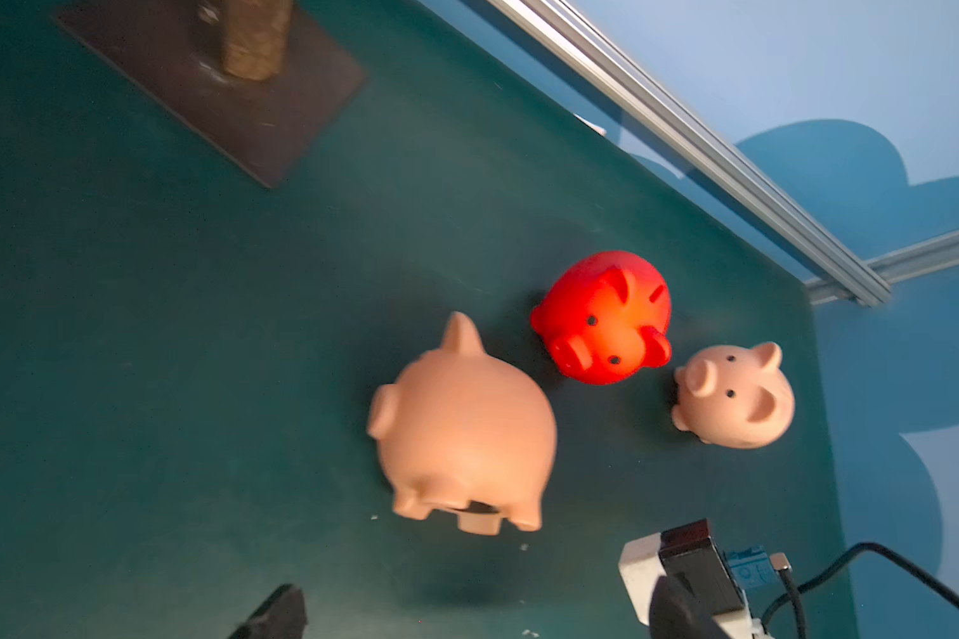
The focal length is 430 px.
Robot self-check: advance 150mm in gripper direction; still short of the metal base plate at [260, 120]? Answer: yes
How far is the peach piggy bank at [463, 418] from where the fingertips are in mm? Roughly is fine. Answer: 146mm
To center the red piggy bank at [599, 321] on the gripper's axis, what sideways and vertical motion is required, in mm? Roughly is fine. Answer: right by 96mm; down by 55mm
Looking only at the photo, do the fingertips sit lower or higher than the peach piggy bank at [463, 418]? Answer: lower
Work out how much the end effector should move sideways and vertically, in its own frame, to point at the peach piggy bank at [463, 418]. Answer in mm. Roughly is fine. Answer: left by 7mm; down by 61mm
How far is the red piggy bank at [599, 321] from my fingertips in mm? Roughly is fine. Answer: 264mm
